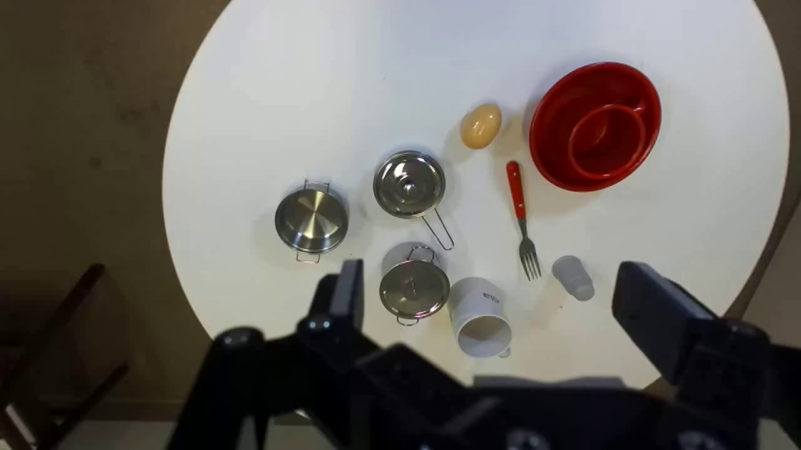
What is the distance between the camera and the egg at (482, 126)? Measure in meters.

0.582 meters.

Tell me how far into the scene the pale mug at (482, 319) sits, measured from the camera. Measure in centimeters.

72.0 centimeters.

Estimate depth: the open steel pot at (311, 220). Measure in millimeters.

655 millimeters.

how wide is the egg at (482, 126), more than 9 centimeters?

No.

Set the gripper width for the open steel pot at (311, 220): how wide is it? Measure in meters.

0.102 meters.

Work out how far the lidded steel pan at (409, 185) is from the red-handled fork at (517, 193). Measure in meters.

0.158 meters.

